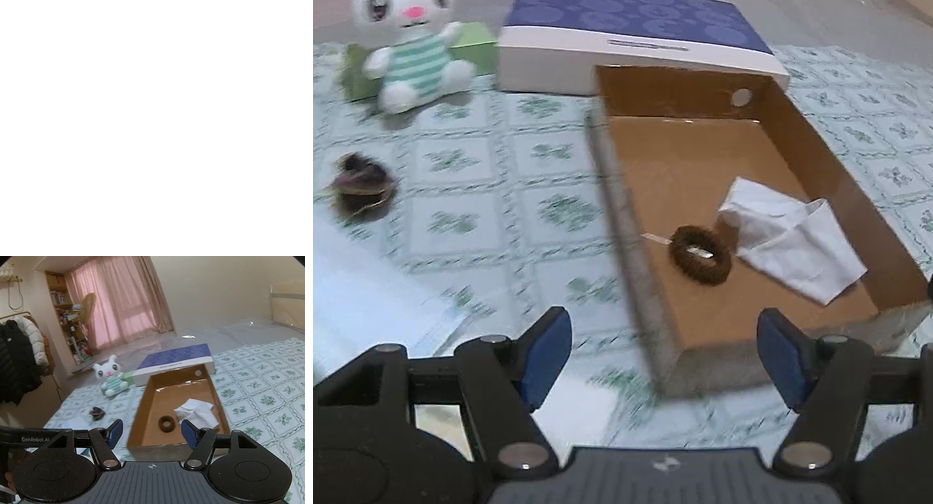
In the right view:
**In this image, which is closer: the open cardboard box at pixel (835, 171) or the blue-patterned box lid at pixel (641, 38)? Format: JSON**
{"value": "open cardboard box"}

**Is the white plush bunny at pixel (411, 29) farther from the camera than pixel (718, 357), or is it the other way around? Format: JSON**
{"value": "white plush bunny at pixel (411, 29)"}

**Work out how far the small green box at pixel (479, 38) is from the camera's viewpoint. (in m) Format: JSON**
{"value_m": 0.534}

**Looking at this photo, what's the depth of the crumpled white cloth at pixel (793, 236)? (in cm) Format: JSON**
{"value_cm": 38.6}

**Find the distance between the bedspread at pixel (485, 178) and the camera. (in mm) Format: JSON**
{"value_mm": 429}

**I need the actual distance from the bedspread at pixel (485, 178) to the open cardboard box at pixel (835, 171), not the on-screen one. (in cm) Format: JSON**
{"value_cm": 32.8}

